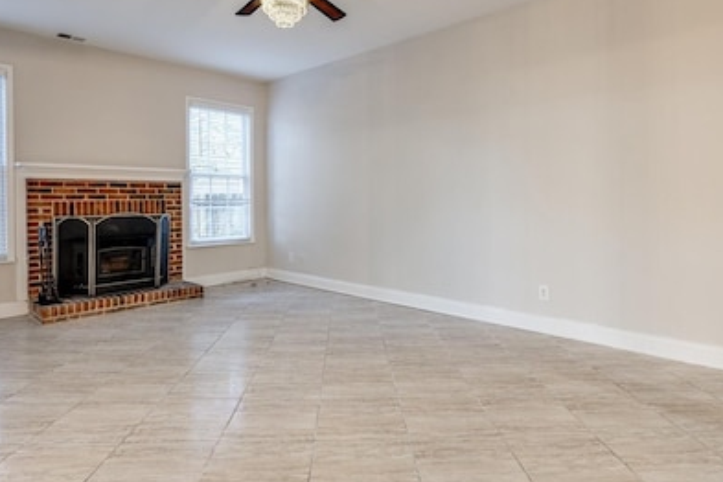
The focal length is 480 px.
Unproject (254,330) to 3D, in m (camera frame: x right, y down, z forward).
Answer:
(-0.95, 0.77, 4.34)

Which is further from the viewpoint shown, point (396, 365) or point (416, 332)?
point (416, 332)

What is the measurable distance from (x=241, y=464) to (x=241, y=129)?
5.24 metres

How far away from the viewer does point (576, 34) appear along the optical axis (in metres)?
3.74

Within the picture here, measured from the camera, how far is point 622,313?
3731 millimetres

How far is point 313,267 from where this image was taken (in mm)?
6288

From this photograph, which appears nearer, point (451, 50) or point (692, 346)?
point (692, 346)

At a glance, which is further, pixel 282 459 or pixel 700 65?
pixel 700 65

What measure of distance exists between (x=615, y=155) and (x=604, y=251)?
0.75 metres

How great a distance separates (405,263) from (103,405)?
10.5 ft

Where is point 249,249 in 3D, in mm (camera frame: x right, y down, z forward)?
(-1585, 88, 6800)

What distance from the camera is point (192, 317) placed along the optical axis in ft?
15.7

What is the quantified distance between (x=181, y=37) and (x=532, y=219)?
3.93m

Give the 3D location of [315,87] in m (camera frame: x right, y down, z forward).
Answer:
(-0.59, -1.99, 6.00)

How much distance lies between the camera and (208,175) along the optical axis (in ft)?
20.7

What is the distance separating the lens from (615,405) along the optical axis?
109 inches

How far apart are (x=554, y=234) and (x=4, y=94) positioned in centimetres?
538

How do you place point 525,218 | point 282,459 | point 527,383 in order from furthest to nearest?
1. point 525,218
2. point 527,383
3. point 282,459

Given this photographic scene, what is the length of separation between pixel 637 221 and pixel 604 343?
0.99 m

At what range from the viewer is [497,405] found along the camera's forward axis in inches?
110

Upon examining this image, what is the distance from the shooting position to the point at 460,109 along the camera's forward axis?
4574 millimetres

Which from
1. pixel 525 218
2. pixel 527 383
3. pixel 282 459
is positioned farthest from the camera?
pixel 525 218

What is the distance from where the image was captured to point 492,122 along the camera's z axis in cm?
436
